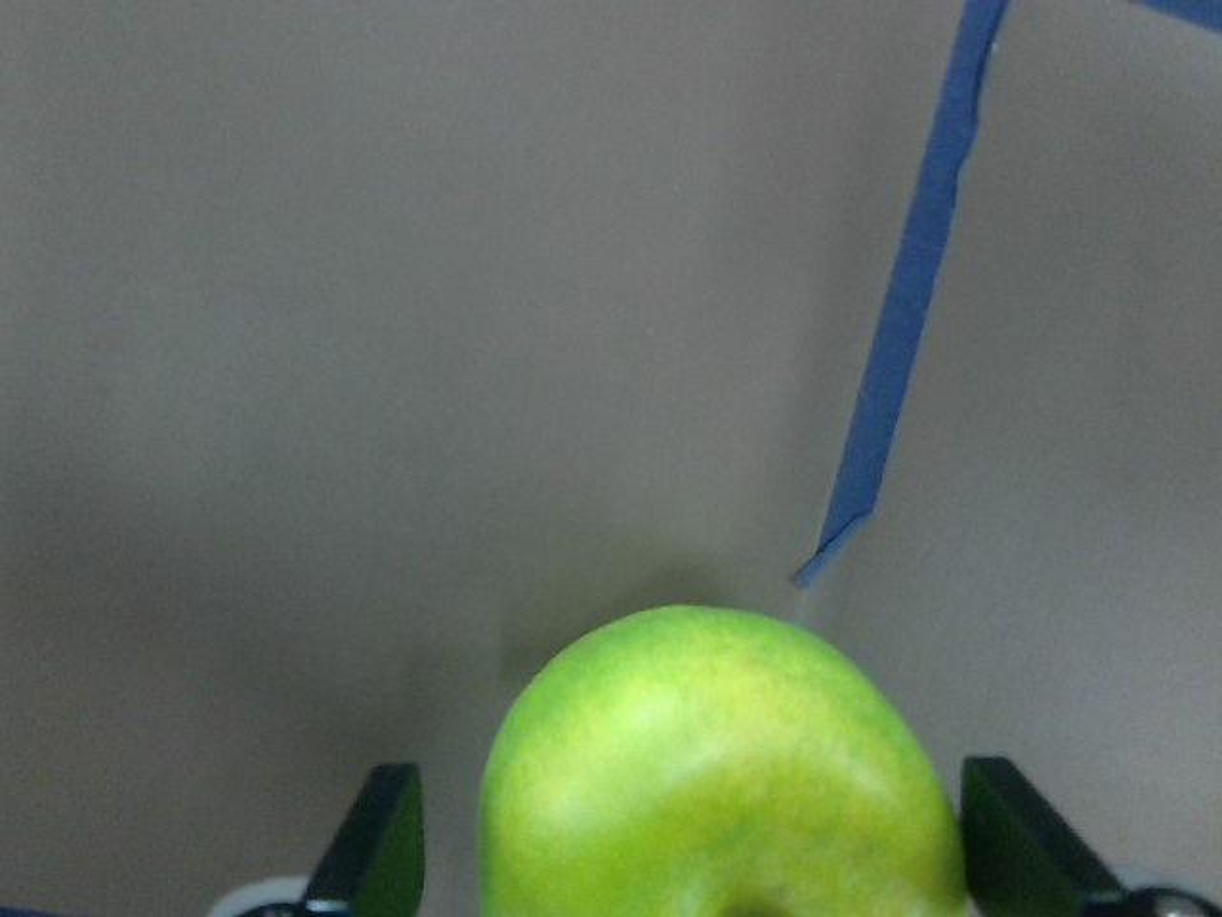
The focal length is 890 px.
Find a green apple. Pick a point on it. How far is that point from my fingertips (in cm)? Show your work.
Where the fingertips would meet: pixel (684, 779), depth ≈ 16.0 cm
Green apple: pixel (697, 763), depth ≈ 13.1 cm
Ahead = object depth - fingertip depth = 13.1 - 16.0 = -2.9 cm
Right of the fingertips ≈ 0.0 cm
Down from the fingertips ≈ -1.3 cm
Straight-line distance = √(ahead² + right² + down²) = √((-2.9)² + 0.0² + (-1.3)²) = 3.2 cm
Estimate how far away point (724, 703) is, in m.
0.136
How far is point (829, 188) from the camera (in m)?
0.178
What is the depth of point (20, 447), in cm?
16.4
